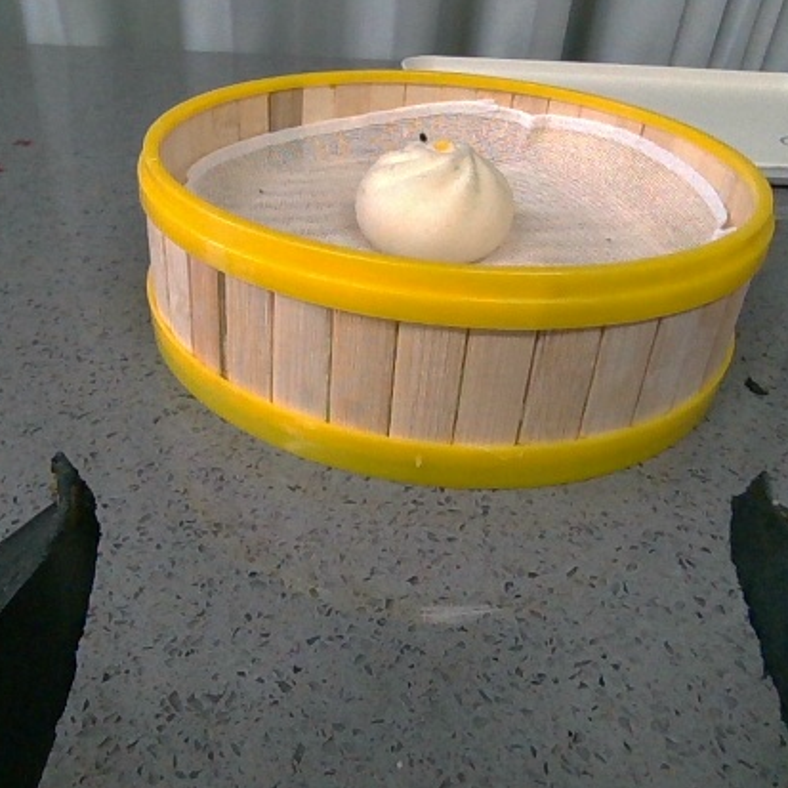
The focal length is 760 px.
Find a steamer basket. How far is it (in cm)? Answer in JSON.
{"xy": [367, 361], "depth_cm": 19.9}
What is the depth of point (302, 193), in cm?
32.9
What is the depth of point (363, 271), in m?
0.188
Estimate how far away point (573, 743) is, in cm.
15.2
